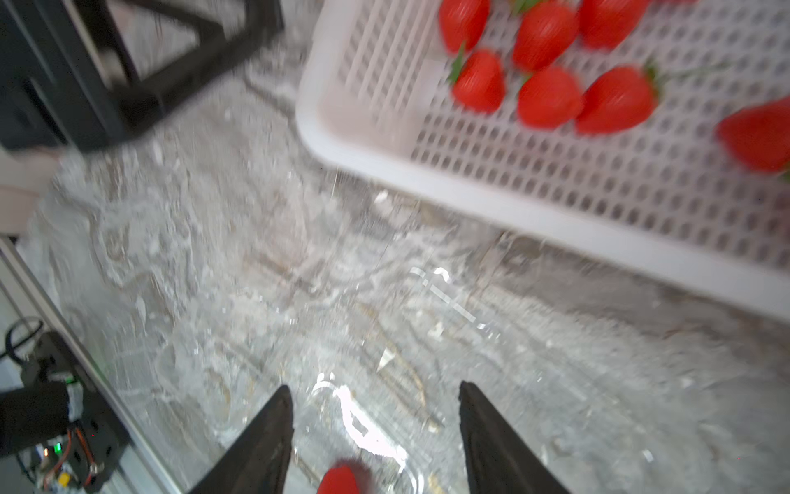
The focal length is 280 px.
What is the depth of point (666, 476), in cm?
17.4
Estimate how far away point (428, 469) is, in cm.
21.2
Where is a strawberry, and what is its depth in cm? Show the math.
Location: (549, 95)
Endpoints: (534, 74), (561, 124)
Apparent size = sqrt((561 - 534)**2 + (124 - 74)**2) = 57 px
Real size ~ 3.7 cm
Depth = focal length * real size / apparent size = 280 * 3.7 / 57 = 18.2 cm
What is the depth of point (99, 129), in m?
0.085
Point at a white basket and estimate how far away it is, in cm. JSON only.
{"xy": [643, 198], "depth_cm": 19.7}
